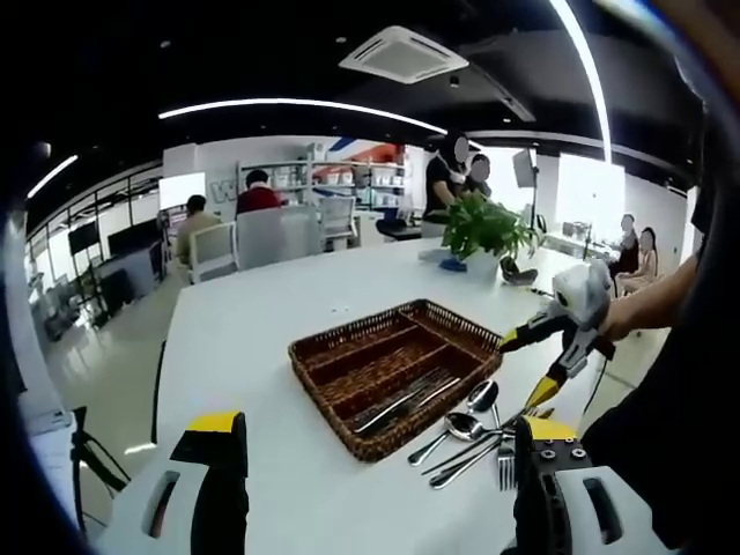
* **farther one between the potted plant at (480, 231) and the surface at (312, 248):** surface at (312, 248)
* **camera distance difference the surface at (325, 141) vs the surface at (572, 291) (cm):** 469
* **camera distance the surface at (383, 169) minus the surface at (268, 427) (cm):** 535
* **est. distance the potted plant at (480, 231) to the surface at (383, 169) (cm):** 575
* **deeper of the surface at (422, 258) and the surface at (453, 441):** surface at (422, 258)
